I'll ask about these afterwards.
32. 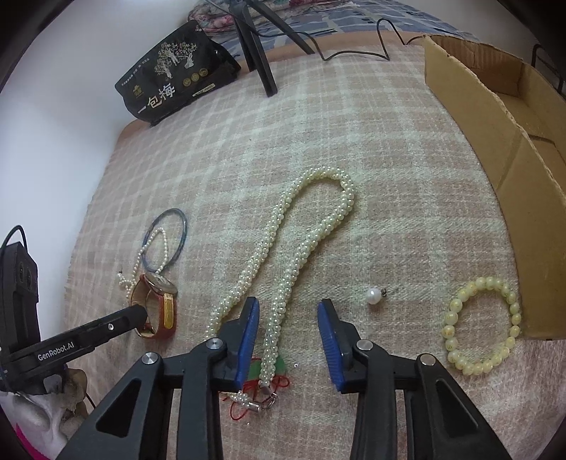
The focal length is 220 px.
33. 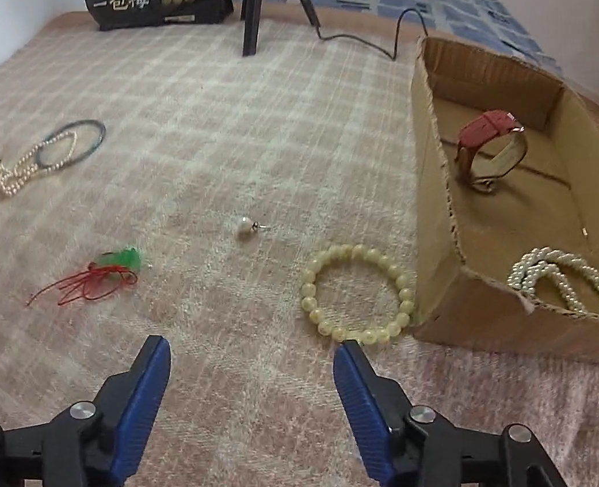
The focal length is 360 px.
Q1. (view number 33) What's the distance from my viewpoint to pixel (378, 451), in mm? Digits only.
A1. 72

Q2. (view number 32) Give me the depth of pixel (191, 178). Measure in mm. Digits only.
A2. 213

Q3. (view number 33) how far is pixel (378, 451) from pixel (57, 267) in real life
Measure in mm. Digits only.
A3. 208

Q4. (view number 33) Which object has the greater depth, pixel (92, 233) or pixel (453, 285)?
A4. pixel (92, 233)

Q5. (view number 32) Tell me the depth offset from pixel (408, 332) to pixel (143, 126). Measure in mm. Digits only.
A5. 298

